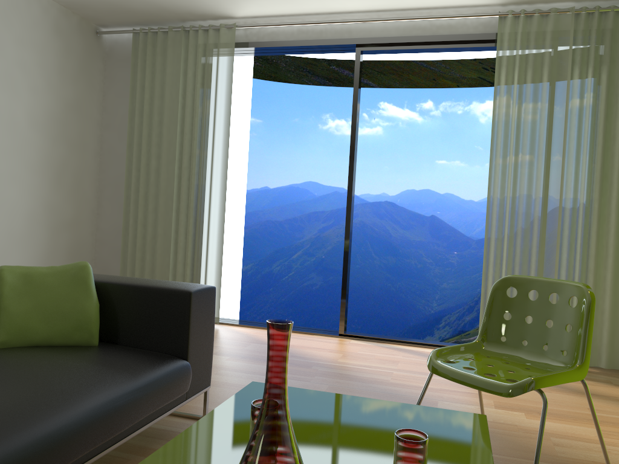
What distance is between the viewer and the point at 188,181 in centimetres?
471

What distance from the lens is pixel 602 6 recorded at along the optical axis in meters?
3.91

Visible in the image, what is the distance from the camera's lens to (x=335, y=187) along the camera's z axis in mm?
10639

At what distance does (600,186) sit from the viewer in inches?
150

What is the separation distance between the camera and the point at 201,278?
4666mm

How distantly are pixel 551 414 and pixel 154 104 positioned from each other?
12.8 ft

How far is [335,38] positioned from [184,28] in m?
1.35

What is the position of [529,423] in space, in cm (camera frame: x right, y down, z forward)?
(109, 95, 267)

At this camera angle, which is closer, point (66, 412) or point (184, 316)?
point (66, 412)

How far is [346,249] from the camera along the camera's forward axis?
4475 millimetres

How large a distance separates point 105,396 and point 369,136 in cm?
935

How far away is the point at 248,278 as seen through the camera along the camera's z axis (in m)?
10.5

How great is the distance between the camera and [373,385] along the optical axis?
10.3ft

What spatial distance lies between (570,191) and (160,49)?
11.8ft

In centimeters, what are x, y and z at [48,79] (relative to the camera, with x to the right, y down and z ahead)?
(-214, -125, 440)

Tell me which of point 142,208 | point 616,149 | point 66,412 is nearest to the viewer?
point 66,412

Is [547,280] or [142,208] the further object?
[142,208]

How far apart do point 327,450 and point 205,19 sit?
413cm

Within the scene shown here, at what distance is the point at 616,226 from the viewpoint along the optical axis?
3.77 metres

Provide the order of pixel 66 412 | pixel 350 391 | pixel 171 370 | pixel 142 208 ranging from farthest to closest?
1. pixel 142 208
2. pixel 350 391
3. pixel 171 370
4. pixel 66 412

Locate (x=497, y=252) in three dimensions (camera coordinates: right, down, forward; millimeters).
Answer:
(1398, 151, 3994)

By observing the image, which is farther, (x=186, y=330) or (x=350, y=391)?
(x=350, y=391)

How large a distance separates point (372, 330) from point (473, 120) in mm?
4479
